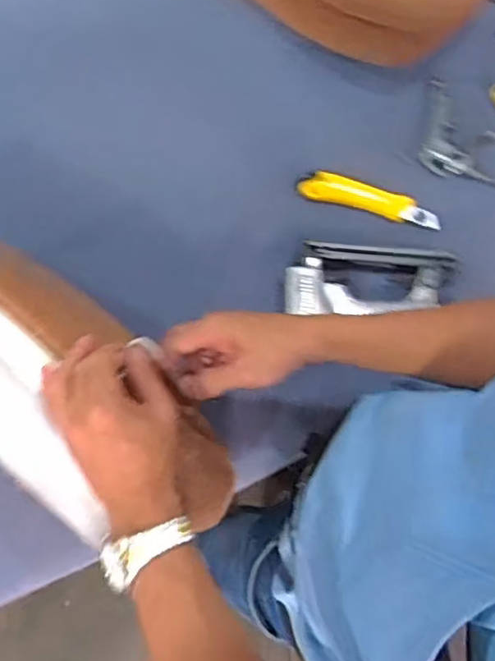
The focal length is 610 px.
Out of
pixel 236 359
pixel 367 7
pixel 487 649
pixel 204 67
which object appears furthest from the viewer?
pixel 204 67

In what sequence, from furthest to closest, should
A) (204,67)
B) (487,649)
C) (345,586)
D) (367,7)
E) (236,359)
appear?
(204,67)
(367,7)
(236,359)
(345,586)
(487,649)

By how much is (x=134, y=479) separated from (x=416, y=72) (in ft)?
1.998

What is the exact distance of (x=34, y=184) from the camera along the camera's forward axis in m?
0.767

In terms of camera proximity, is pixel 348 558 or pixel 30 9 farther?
pixel 30 9

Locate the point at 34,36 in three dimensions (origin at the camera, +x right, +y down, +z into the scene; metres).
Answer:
(-0.304, -0.419, 0.802)

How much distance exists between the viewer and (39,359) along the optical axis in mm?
516

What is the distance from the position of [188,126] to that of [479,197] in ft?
1.224

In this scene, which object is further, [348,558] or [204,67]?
[204,67]

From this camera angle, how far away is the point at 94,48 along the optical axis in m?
0.798

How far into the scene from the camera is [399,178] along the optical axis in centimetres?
75.3

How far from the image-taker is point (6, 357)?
0.518 metres

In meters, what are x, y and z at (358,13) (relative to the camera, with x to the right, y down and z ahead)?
(0.135, -0.386, 0.707)

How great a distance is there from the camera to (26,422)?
1.698 ft

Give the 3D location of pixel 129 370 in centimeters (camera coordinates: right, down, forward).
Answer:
(-9.6, 3.0, 49.5)

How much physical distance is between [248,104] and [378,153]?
0.585 ft

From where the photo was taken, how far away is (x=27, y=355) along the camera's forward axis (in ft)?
1.698

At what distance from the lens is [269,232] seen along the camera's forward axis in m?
0.745

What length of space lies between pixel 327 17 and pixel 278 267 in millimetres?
316

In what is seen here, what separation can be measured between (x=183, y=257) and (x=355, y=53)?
13.57 inches

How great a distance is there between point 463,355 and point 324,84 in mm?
443

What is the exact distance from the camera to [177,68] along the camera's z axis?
2.561 feet

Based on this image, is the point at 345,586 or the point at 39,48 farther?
the point at 39,48
